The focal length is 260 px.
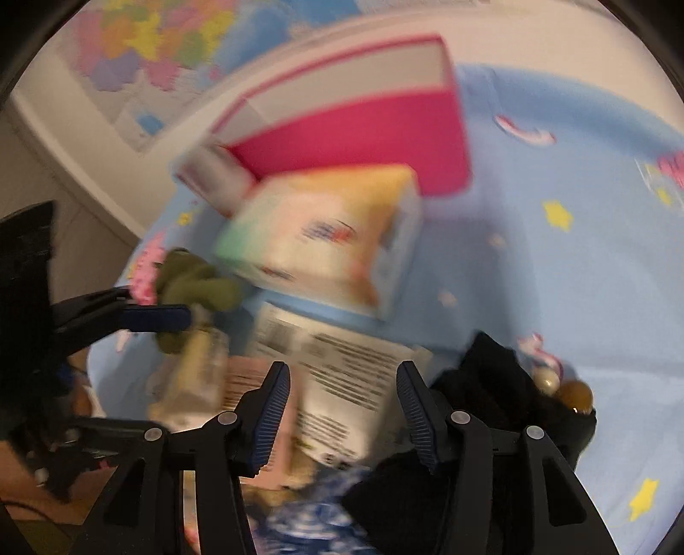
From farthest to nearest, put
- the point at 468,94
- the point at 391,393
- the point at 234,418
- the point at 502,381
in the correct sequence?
1. the point at 468,94
2. the point at 391,393
3. the point at 502,381
4. the point at 234,418

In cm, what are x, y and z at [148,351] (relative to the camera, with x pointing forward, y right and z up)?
(24.8, -23.3, -6.2)

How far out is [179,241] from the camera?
0.338m

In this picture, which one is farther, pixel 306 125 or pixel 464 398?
pixel 306 125

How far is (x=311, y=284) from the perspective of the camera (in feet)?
0.473

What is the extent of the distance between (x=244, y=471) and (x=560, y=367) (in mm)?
151

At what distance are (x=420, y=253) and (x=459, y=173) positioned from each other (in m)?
0.066

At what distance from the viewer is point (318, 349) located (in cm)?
15.8

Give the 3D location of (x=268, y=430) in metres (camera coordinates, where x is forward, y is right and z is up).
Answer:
(0.081, -0.026, -0.045)

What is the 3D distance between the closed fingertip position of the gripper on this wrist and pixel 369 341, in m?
0.028

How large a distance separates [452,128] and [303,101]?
260 millimetres

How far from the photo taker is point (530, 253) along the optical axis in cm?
13.7

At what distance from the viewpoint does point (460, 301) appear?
5.66 inches

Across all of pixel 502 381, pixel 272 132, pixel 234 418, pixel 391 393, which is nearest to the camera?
pixel 234 418

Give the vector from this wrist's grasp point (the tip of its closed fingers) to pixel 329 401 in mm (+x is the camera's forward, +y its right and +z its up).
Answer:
(11, -9, -20)

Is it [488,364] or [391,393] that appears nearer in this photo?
[488,364]

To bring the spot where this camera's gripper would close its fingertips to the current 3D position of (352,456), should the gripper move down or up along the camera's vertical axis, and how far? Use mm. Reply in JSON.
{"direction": "down", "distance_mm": 44}

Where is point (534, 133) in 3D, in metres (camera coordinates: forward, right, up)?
(0.180, 0.199, 0.175)

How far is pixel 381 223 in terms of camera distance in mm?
129

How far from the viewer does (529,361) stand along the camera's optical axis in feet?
0.368

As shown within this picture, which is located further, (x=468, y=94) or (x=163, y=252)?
(x=163, y=252)

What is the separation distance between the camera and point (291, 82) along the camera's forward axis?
0.819 ft

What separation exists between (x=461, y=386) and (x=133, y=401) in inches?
13.28

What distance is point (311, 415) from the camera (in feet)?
0.457

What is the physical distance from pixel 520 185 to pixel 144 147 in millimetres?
871

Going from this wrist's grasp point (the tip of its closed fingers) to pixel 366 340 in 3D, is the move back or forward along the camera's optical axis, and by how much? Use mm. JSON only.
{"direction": "forward", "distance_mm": 22}

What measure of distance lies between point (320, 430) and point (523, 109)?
14.32 inches
